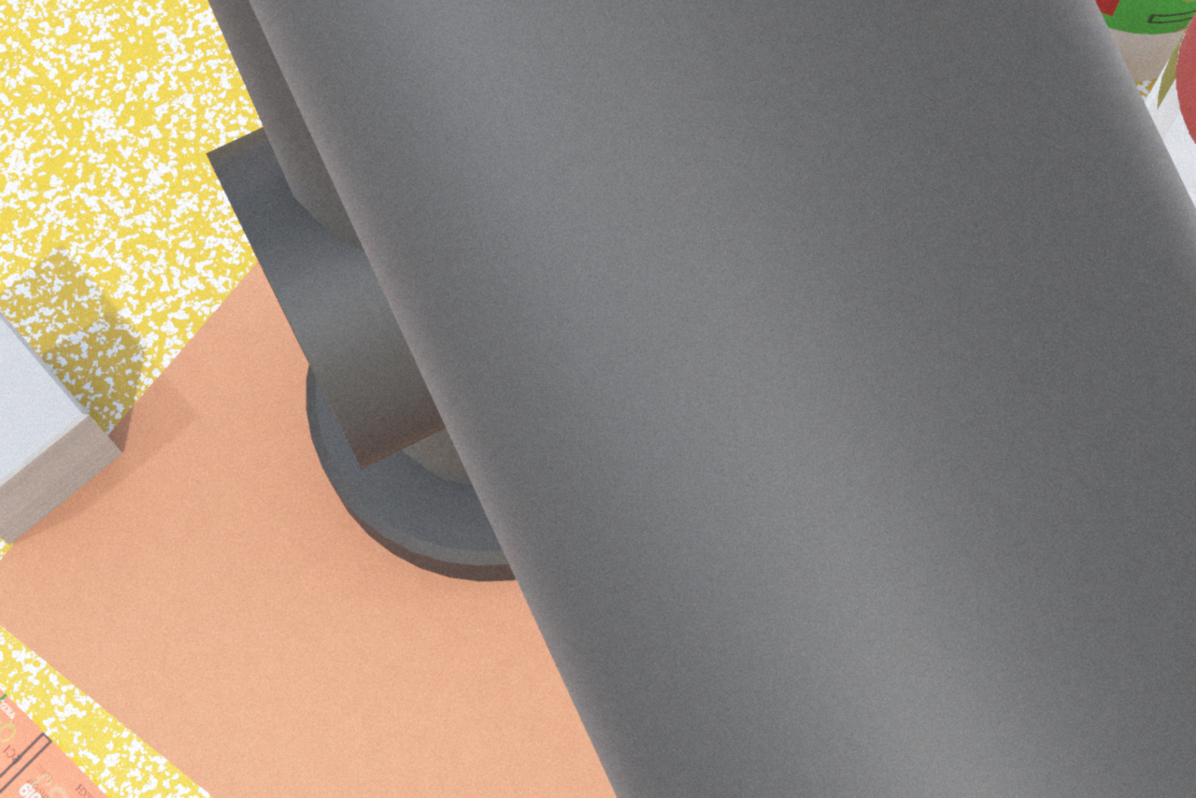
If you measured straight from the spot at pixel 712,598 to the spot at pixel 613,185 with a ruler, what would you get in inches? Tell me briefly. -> It's about 1.4 inches.
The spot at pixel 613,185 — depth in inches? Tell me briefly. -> It's 6.7 inches away.
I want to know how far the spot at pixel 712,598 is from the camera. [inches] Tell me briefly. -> About 6.8 inches from the camera.
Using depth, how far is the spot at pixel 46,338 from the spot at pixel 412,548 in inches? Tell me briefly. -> ~6.7 inches
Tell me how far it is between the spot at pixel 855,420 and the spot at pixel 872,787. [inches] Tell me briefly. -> approx 1.2 inches
